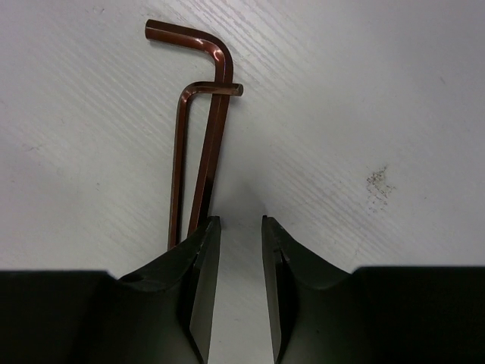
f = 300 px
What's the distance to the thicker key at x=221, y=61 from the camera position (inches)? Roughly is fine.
5 inches
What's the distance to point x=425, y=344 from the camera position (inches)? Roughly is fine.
1 inch
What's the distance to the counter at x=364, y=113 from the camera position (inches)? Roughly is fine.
5 inches
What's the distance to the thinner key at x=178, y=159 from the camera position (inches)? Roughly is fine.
5 inches
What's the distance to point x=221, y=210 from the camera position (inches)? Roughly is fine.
6 inches
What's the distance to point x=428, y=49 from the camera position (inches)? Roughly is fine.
5 inches
